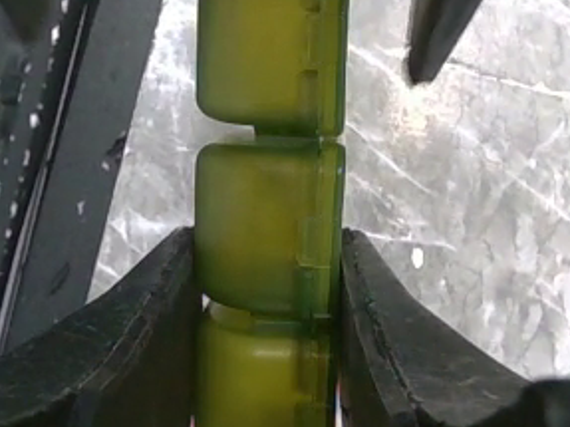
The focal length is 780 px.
Q: distance from camera to the spot at pixel (239, 217)? Roughly is fine.
A: Maybe 12 centimeters.
Q: distance from camera to the spot at pixel (62, 64)? Roughly is fine.
A: Maybe 34 centimeters.
Q: distance from camera to the spot at pixel (215, 136)? Roughly is fine.
A: Maybe 34 centimeters.
